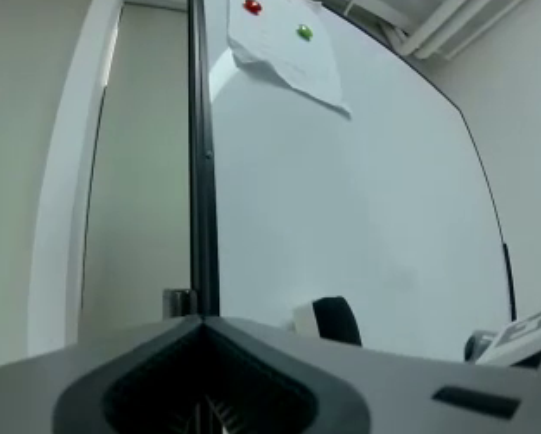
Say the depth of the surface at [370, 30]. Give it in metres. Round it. Somewhere near 1.69 m.
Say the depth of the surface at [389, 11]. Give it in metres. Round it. Somewhere near 1.53 m.
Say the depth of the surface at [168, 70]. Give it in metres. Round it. Somewhere near 1.03 m.
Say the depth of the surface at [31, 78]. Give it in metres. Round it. Somewhere near 0.67 m.
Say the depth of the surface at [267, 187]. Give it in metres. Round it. Somewhere near 0.27 m.
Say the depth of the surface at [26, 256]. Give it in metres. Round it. Somewhere near 0.58 m.
